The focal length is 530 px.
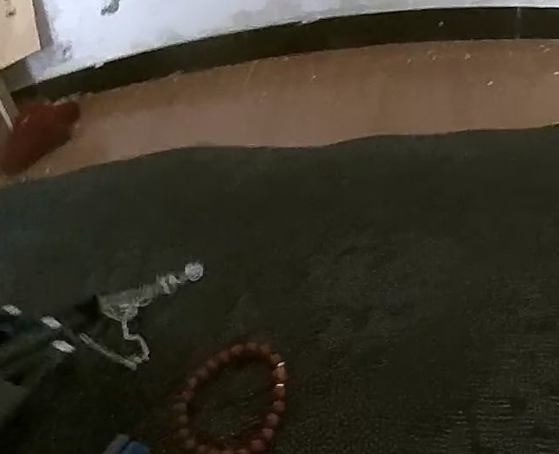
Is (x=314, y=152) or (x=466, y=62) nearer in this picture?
(x=314, y=152)

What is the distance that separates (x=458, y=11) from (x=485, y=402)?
4.579ft

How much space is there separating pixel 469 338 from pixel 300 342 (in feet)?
0.30

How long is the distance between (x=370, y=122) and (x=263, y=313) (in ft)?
3.24

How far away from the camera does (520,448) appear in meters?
0.21

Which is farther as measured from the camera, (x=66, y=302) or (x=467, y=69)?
(x=467, y=69)

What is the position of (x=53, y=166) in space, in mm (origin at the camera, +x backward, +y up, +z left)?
(-1471, 192, 676)

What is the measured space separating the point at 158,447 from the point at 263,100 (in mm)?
1229

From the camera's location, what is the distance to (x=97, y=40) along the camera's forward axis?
5.305 feet

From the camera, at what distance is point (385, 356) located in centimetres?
26.2

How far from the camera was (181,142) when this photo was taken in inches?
53.37

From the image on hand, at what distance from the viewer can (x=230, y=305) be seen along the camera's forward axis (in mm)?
312

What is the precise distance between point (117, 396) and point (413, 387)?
0.17 m

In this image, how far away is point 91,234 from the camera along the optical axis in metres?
0.40

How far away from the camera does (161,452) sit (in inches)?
9.96

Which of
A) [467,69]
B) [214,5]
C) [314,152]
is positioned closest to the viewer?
[314,152]

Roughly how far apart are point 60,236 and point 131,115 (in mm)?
1210

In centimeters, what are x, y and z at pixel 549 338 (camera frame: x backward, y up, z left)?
(-24.3, -5.6, -13.8)

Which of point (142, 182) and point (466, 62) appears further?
point (466, 62)

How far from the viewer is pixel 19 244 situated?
1.382 feet

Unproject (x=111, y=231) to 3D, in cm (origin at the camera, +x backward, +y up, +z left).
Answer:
(-39.7, -0.1, 13.1)

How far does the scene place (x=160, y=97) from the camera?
1.57 metres

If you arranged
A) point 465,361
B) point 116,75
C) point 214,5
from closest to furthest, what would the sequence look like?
point 465,361, point 214,5, point 116,75
